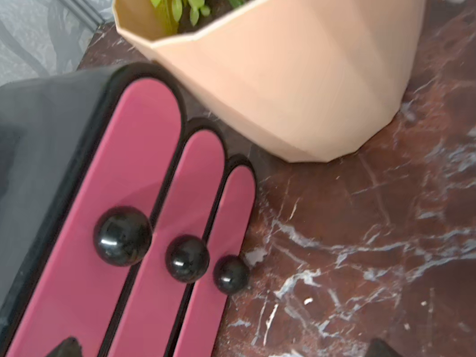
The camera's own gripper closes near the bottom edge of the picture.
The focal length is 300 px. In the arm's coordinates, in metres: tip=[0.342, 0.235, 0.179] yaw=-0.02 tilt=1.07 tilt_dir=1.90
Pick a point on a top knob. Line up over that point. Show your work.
Top knob: pixel (122, 237)
Where the gripper would land: (343, 356)
Gap right in the picture ≈ -0.065 m
Gap up in the picture ≈ 0.048 m
Picture right, in the arm's axes = (cos(yaw), sin(yaw)) = (cos(-0.02), sin(-0.02)) = (1.000, -0.020)
Picture up, in the arm's axes = (-sin(yaw), cos(yaw)) = (0.020, 1.000)
Move = gap right × picture right + gap up × picture up = -0.065 × (1.000, -0.020) + 0.048 × (0.020, 1.000) = (-0.064, 0.049) m
Goal = tip + move = (0.342, 0.235) + (-0.064, 0.049) = (0.278, 0.284) m
Distance to move = √((-0.064)² + 0.049²) = 0.081 m
Lined up before moving (within 0.02 m)? 0.081 ≥ 0.02, so no
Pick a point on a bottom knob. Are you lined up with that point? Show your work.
Bottom knob: pixel (230, 273)
Where the gripper would land: (343, 356)
Gap right in the picture ≈ -0.065 m
Gap up in the picture ≈ 0.053 m
Picture right, in the arm's axes = (cos(yaw), sin(yaw)) = (cos(-0.02), sin(-0.02)) = (1.000, -0.020)
Picture up, in the arm's axes = (-sin(yaw), cos(yaw)) = (0.020, 1.000)
Move = gap right × picture right + gap up × picture up = -0.065 × (1.000, -0.020) + 0.053 × (0.020, 1.000) = (-0.064, 0.054) m
Goal = tip + move = (0.342, 0.235) + (-0.064, 0.054) = (0.278, 0.289) m
Distance to move = √((-0.064)² + 0.054²) = 0.084 m
Lined up (within 0.02 m)? 0.084 ≥ 0.02, so no
